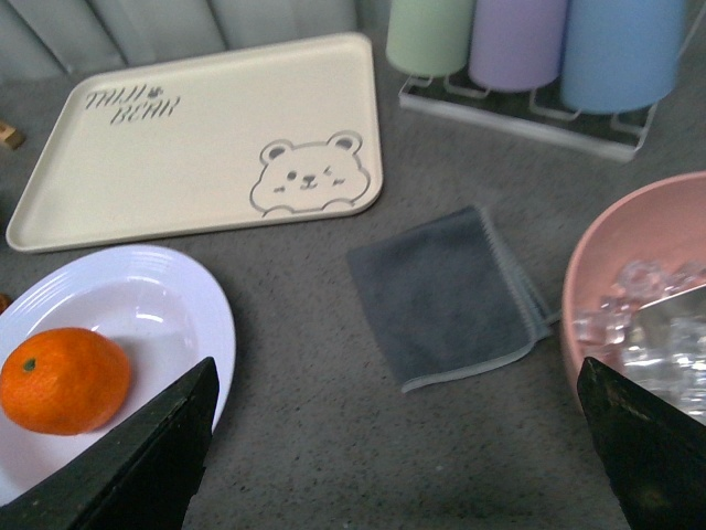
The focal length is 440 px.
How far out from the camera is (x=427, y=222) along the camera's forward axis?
1.241 feet

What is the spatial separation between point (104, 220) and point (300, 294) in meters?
0.235

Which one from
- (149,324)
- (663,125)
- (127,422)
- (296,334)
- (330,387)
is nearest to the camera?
(127,422)

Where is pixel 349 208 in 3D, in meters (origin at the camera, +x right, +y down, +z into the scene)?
(-0.004, -0.055, 0.388)

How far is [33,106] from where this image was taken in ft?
1.891

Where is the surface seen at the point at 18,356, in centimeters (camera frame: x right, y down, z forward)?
(-22.3, 5.7, 28.9)

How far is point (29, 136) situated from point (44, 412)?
0.424 metres

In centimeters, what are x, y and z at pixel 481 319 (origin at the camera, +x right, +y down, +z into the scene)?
(9.3, 3.6, 31.8)

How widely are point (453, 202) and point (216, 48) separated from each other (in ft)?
1.287

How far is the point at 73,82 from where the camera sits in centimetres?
59.4

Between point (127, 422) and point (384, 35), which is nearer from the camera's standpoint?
point (127, 422)

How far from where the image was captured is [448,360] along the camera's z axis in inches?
12.18

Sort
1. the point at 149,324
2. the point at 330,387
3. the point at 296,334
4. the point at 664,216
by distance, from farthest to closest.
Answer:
1. the point at 149,324
2. the point at 296,334
3. the point at 330,387
4. the point at 664,216

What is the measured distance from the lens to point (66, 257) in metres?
0.428

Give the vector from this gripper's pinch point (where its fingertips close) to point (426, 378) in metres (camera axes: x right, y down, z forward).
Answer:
(0.043, 0.053, 0.206)

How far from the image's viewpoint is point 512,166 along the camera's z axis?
399mm

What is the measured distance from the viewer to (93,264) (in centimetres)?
37.6

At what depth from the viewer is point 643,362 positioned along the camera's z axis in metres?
0.262

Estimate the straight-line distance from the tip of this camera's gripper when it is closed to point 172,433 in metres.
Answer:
0.046

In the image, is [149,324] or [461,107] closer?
[149,324]

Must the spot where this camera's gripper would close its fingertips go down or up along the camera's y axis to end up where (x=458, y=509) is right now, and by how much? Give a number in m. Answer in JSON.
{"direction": "down", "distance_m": 0.124}

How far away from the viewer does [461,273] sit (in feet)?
1.115

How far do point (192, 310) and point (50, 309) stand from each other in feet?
0.428

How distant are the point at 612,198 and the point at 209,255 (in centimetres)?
35.2

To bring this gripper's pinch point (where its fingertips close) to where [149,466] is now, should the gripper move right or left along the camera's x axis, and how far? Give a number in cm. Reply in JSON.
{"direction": "left", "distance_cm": 4.2}

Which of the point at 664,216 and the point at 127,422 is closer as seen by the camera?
the point at 127,422

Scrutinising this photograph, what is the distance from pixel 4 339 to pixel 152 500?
366mm
